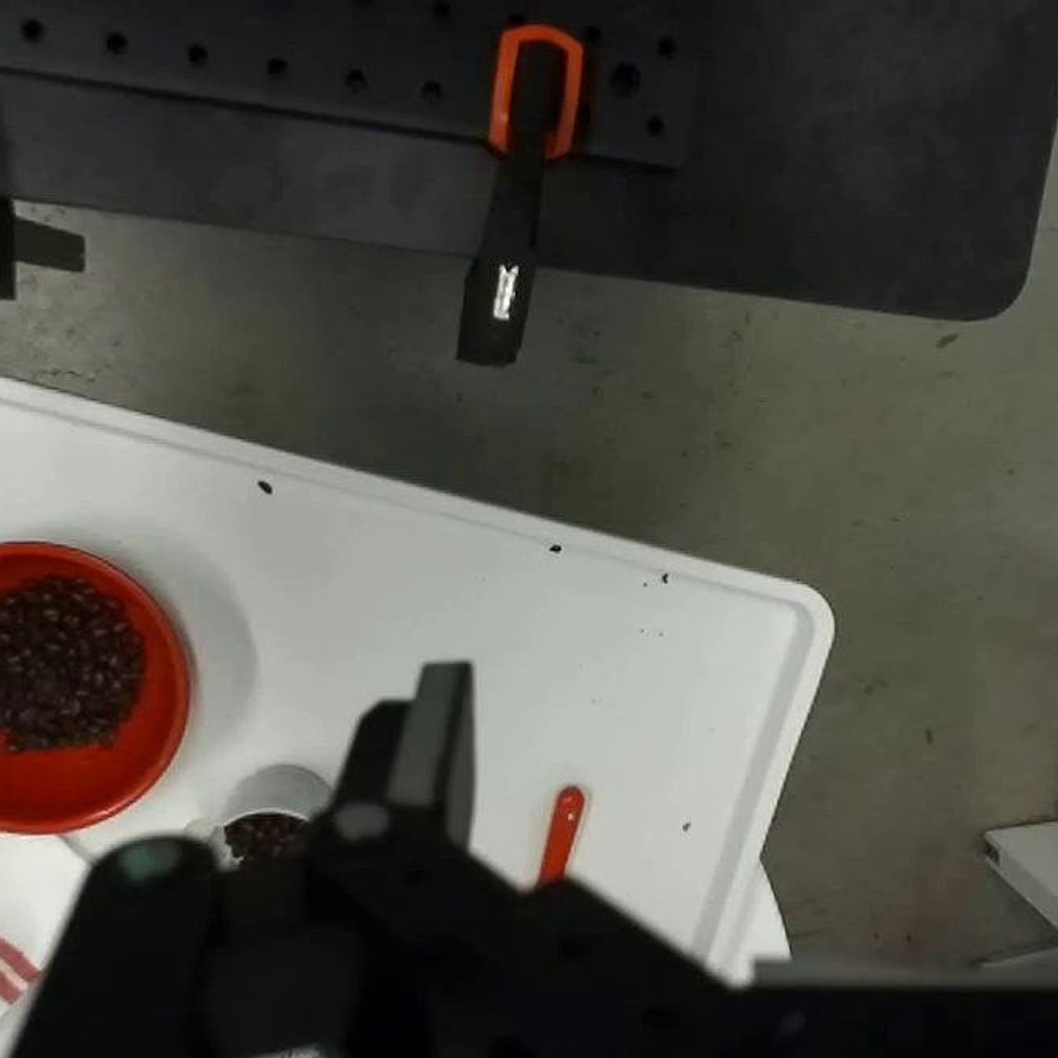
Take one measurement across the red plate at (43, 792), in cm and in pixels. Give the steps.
Actual span: about 16.4 cm
Opposite edges: (28, 543), (28, 832)
Apparent span = 832 - 543 = 289 px
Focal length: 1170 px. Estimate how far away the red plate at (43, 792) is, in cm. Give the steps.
Depth = focal length * actual span / apparent span = 1170 * 16.4 / 289 = 66.4 cm
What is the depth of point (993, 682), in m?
1.648
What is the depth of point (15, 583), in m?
0.667
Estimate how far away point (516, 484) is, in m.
1.506
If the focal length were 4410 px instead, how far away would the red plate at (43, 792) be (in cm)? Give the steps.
Depth = focal length * actual span / apparent span = 4410 * 16.4 / 289 = 250.3 cm
